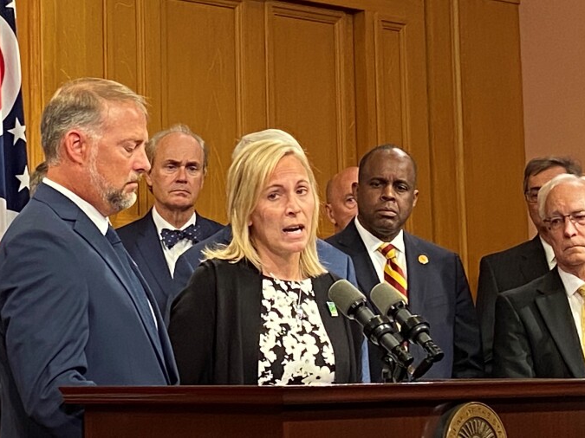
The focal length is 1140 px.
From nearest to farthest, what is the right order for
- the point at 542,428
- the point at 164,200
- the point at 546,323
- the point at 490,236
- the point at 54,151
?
the point at 542,428 → the point at 54,151 → the point at 546,323 → the point at 164,200 → the point at 490,236

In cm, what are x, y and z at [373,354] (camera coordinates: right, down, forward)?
(28, 47, 400)

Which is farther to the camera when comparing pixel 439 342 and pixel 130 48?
pixel 130 48

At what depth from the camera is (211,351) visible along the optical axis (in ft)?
9.64

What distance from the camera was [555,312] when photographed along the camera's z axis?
391cm

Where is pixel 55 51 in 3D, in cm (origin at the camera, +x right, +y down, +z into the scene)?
(-109, -77, 523)

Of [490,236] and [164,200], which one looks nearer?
[164,200]

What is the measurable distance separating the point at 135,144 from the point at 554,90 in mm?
4808

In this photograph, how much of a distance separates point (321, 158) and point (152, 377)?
3.86 meters

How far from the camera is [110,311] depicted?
98.5 inches

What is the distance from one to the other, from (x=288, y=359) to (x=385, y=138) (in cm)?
374

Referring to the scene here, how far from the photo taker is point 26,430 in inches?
97.2

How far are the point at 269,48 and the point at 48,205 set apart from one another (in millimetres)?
3695

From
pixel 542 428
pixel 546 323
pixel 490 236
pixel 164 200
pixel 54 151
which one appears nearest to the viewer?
pixel 542 428

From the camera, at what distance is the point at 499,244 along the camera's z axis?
6.87 m

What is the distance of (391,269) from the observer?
14.6 ft

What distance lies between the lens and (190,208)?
15.7ft

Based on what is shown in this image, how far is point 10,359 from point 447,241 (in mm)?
4508

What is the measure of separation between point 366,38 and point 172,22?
4.12ft

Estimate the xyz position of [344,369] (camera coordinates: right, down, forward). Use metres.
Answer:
(0.13, 0.39, 2.94)

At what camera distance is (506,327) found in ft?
13.0

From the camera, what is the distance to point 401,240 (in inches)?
178
